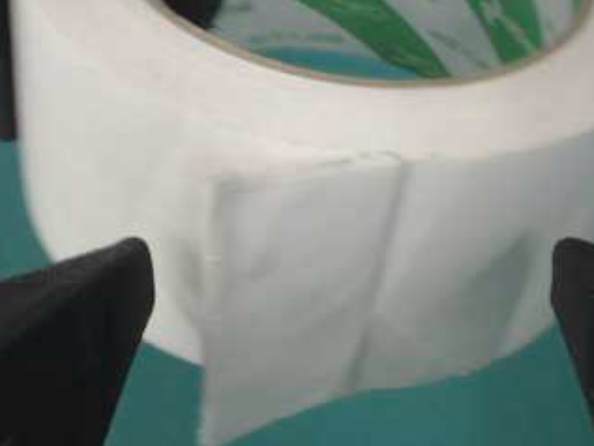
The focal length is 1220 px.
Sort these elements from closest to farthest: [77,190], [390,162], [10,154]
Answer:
[390,162]
[77,190]
[10,154]

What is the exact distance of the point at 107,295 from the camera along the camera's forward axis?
14.0 cm

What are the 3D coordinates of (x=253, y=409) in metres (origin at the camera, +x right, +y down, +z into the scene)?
(-0.006, 0.026, 0.169)

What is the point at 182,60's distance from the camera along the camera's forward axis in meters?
0.153

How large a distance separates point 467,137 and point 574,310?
24 mm

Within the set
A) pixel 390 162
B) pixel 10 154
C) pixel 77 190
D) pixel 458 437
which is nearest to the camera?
pixel 390 162

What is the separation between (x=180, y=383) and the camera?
1.172 ft

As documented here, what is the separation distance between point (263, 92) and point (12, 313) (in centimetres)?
4.6

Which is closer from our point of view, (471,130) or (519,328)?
(471,130)

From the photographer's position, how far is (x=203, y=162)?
0.150 meters

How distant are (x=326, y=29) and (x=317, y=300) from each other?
0.297ft

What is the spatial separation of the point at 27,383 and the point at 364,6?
0.132m

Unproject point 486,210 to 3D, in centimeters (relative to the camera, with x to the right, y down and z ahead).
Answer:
(2.4, -0.2, 15.3)

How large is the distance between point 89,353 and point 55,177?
0.048 meters

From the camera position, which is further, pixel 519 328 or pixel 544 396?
pixel 544 396

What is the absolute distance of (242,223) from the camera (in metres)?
0.144

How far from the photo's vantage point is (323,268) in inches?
6.02

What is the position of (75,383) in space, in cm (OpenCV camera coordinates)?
(-2.4, 1.7, 13.2)

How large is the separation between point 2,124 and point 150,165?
57 mm

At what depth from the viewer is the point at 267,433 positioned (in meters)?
0.347

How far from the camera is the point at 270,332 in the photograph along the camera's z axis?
0.521 ft

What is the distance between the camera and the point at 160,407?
0.352 m

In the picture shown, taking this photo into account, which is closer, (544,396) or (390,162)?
(390,162)
